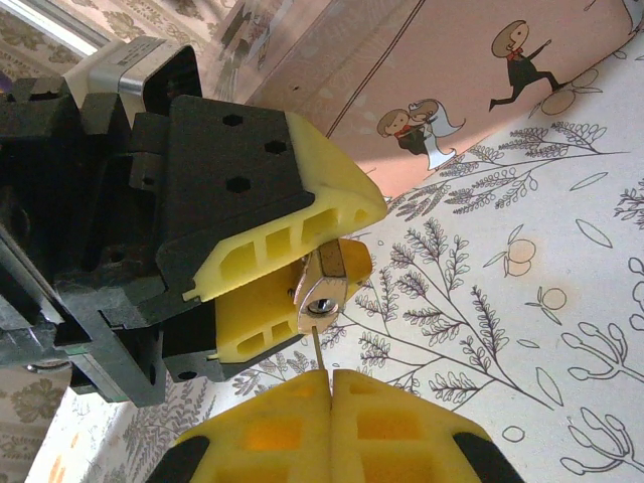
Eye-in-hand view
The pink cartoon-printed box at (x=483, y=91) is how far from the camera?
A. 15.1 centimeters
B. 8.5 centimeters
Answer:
A
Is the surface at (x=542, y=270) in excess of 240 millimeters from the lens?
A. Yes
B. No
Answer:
B
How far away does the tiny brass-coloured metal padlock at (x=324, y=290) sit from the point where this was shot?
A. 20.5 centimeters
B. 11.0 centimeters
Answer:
B
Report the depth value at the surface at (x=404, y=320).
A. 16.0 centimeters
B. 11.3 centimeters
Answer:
A
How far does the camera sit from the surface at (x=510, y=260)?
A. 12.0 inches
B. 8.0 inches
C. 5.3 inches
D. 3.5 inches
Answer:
C
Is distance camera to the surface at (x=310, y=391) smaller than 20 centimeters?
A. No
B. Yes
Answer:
B
